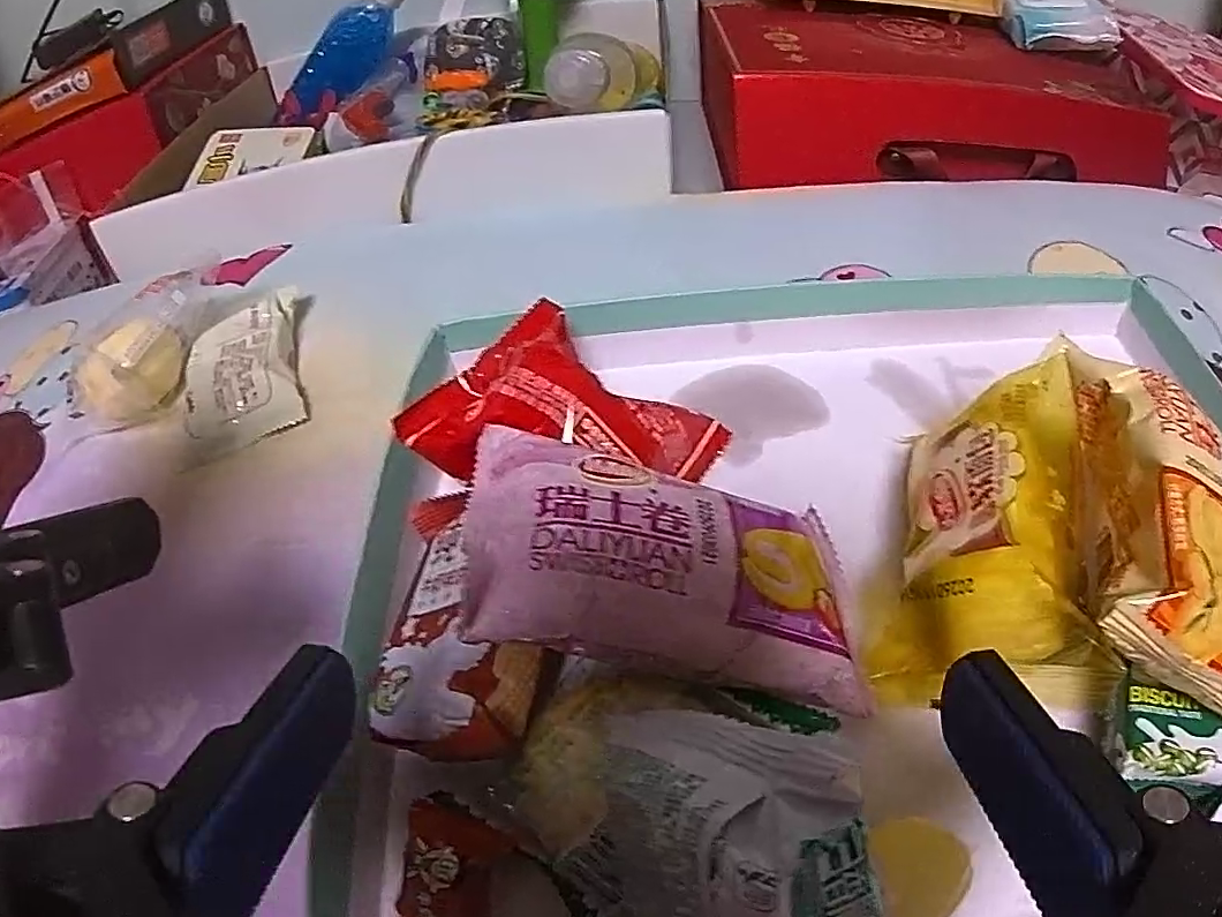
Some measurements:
1. Looking at this photo, what's the depth of the purple roll pack located at (654, 571)? Roughly is fine. Reply in plain English.
The distance from the camera to the purple roll pack located at (654, 571) comes out to 15 centimetres.
2. Please tell me the depth of the yellow packs located at (997, 505) as seen from the camera. Roughly is fine. Reply in plain English.
From where the picture was taken, the yellow packs located at (997, 505) are about 15 centimetres away.
3. Tell me: the tray located at (1197, 376) or the grey-green pack located at (745, 852), which is nearer the camera? Reply in plain English.
The nearer to the camera, of the tray located at (1197, 376) and the grey-green pack located at (745, 852), is the grey-green pack.
4. What is the longest measurement of the purple roll pack located at (654, 571)? Roughly is fine. Reply in plain English.
The real-world length of the purple roll pack located at (654, 571) comes to approximately 9 centimetres.
